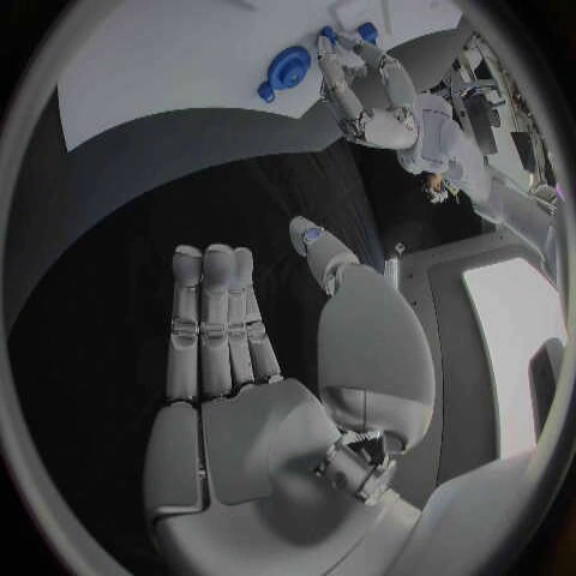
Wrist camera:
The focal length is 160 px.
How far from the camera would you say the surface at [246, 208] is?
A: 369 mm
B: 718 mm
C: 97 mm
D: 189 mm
B
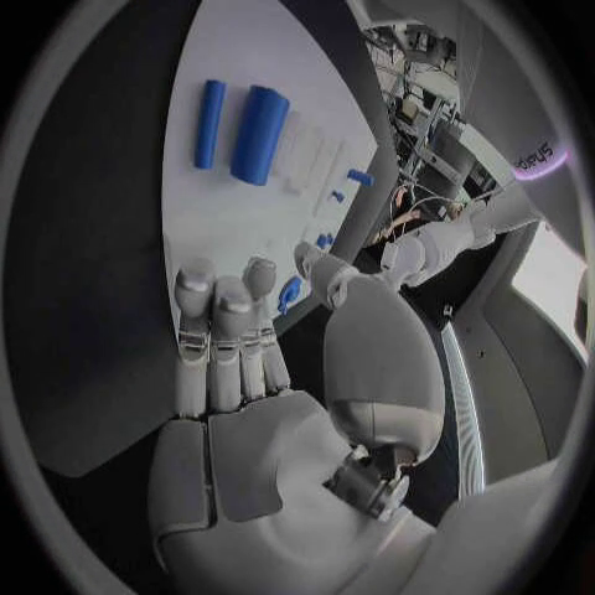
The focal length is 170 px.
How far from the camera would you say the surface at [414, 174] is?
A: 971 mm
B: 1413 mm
A
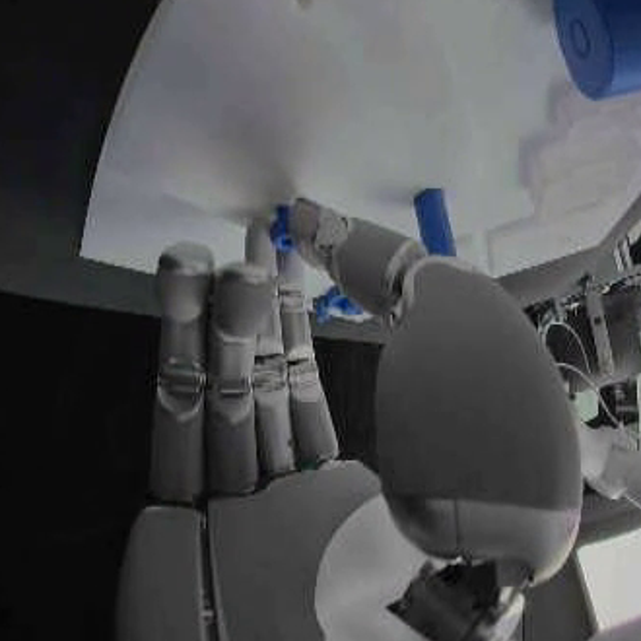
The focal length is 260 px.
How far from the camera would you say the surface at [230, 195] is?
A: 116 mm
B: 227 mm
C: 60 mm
A
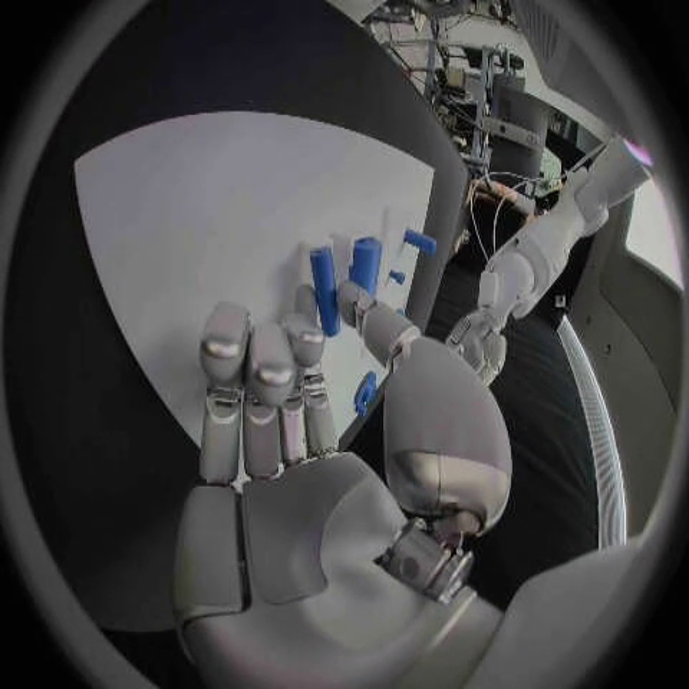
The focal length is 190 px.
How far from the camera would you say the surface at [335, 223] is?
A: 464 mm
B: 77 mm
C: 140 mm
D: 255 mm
C
